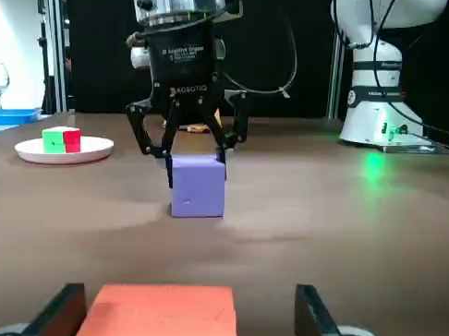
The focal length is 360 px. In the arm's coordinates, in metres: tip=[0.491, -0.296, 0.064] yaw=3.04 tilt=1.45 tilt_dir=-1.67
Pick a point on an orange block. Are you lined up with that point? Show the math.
Orange block: pixel (162, 335)
Spot straight below the gripper: (192, 299)
Error right in the image ≈ -0.010 m
Error up in the image ≈ -0.023 m
Image right, in the arm's axes = (cos(yaw), sin(yaw)) = (cos(3.04), sin(3.04)) = (-0.995, 0.101)
Image up, in the arm's axes = (-sin(yaw), cos(yaw)) = (-0.101, -0.995)
Move = error right * image right + error up * image up = -0.010 * (-0.995, 0.101) + (-0.023) * (-0.101, -0.995) = (0.012, 0.022) m
Goal = tip + move = (0.491, -0.296) + (0.012, 0.022) = (0.503, -0.274) m
Length of the move = sqrt(0.012^2 + 0.022^2) = 0.025 m
Lined up (within 0.02 m)? 0.025 >= 0.02, so no
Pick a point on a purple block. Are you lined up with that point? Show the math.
Purple block: pixel (198, 185)
Spot straight below the gripper: (192, 299)
Error right in the image ≈ -0.011 m
Error up in the image ≈ 0.248 m
Image right, in the arm's axes = (cos(yaw), sin(yaw)) = (cos(3.04), sin(3.04)) = (-0.995, 0.101)
Image up, in the arm's axes = (-sin(yaw), cos(yaw)) = (-0.101, -0.995)
Move = error right * image right + error up * image up = -0.011 * (-0.995, 0.101) + 0.248 * (-0.101, -0.995) = (-0.014, -0.248) m
Goal = tip + move = (0.491, -0.296) + (-0.014, -0.248) = (0.477, -0.544) m
Length of the move = sqrt((-0.014)^2 + (-0.248)^2) = 0.248 m
Lined up (within 0.02 m)? 0.248 >= 0.02, so no
